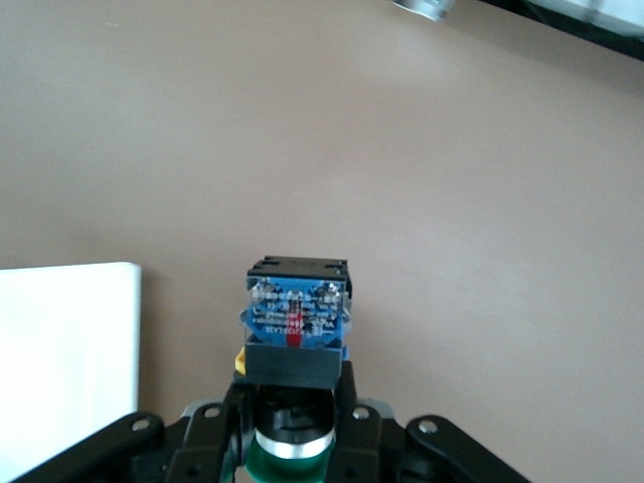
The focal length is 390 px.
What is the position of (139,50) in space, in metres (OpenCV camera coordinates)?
(-0.224, -0.233, 0.467)

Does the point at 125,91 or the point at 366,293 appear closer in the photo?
the point at 366,293

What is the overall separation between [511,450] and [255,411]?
0.334m

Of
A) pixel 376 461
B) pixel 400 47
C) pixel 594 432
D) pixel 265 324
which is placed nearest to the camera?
pixel 376 461

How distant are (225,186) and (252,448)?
337 millimetres

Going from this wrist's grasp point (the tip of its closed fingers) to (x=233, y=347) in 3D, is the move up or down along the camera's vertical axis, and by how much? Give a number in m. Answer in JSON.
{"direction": "down", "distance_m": 0.052}

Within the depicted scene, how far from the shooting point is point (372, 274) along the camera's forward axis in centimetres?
39.9

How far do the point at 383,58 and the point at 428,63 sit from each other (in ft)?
0.156

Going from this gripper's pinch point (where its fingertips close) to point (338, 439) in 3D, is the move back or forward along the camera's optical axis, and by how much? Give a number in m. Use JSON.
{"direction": "back", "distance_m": 0.058}

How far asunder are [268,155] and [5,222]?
0.338m

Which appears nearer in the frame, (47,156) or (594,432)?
(594,432)

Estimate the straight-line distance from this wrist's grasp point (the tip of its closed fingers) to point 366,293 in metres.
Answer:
0.241

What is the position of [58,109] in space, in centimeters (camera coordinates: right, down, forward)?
(-32.8, -16.5, 47.6)

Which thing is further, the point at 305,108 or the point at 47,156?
the point at 47,156

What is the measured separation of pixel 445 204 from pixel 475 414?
20.6 cm

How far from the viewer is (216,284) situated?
1.389 ft

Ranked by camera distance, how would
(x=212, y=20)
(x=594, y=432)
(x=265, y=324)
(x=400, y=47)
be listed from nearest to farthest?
(x=265, y=324) < (x=594, y=432) < (x=400, y=47) < (x=212, y=20)

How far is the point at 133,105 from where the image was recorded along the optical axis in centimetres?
46.0

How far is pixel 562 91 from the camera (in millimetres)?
387

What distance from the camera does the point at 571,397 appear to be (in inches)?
14.21

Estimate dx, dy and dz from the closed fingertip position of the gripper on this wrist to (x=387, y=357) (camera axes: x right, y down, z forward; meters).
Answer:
(0.074, 0.055, 0.226)

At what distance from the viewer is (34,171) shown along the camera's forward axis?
472 millimetres

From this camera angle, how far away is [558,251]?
37.4 centimetres

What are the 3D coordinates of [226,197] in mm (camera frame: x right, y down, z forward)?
(-108, -50, 431)

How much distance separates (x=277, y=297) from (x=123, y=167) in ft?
1.348

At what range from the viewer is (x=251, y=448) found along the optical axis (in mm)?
135

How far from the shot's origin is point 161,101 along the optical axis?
0.455 m
